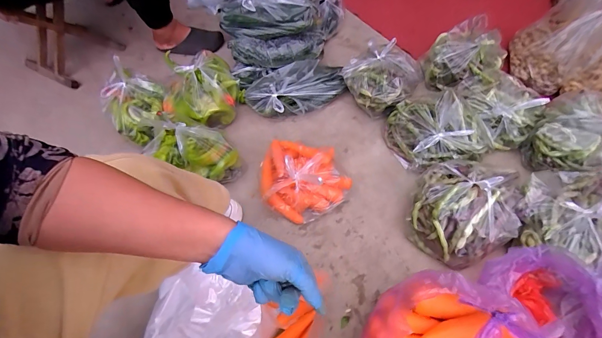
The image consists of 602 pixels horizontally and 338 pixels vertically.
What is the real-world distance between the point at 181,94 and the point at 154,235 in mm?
854

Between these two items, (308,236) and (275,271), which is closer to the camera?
(275,271)

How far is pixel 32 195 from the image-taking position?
0.837ft

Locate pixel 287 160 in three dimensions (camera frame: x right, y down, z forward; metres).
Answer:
(-0.034, -0.023, 0.773)

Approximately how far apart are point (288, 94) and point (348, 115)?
0.742 feet

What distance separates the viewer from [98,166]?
0.30 metres

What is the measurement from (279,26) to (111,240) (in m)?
1.04

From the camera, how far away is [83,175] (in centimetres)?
28.1

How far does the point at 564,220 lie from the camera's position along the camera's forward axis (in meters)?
0.65

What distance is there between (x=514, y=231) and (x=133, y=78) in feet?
4.26

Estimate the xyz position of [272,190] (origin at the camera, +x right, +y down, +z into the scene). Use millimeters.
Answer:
(-77, 56, 787)

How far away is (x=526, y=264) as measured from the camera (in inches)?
23.36

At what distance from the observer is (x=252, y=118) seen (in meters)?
1.07

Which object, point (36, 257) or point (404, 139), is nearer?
point (36, 257)

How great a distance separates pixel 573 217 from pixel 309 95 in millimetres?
799

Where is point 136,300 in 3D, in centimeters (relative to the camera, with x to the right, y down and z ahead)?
(-40.7, 32.5, 73.0)

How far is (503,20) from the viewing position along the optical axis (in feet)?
5.43

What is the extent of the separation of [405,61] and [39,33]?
1.46m

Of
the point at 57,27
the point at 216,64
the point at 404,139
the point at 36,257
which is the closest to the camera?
the point at 36,257

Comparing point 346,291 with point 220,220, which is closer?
point 220,220

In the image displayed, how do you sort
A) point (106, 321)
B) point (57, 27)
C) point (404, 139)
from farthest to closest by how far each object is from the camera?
point (57, 27) → point (404, 139) → point (106, 321)

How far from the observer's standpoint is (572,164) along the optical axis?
0.76 m

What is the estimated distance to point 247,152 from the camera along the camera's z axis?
40.66 inches
